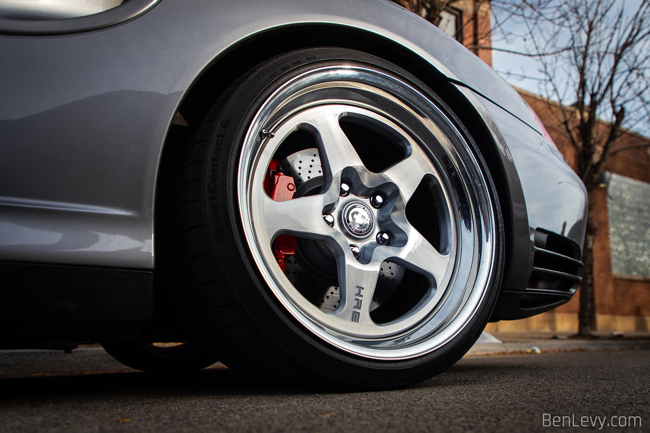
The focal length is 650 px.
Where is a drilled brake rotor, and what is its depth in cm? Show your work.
Pixel: (319, 253)
Endpoints: (289, 155), (370, 310)
Apparent span = √((370 − 289)² + (310 − 155)²) = 175 px
Physical span ≈ 32.5 cm
Distance from the camera = focal length × physical span / apparent span = 650 × 32.5 / 175 = 120.7 cm
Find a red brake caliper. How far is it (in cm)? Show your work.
Pixel: (281, 194)
Endpoints: (276, 159), (283, 270)
Apparent span = √((283 − 276)² + (270 − 159)²) = 111 px
Physical span ≈ 19.7 cm
Distance from the camera = focal length × physical span / apparent span = 650 × 19.7 / 111 = 115.4 cm
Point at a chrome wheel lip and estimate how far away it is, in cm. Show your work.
Pixel: (471, 233)
Endpoints: (305, 74), (448, 339)
Apparent span = √((448 − 305)² + (339 − 74)²) = 301 px
Physical span ≈ 53.6 cm
Distance from the camera = focal length × physical span / apparent span = 650 × 53.6 / 301 = 115.7 cm
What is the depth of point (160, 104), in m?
0.970
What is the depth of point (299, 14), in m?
1.104
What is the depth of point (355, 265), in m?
1.124
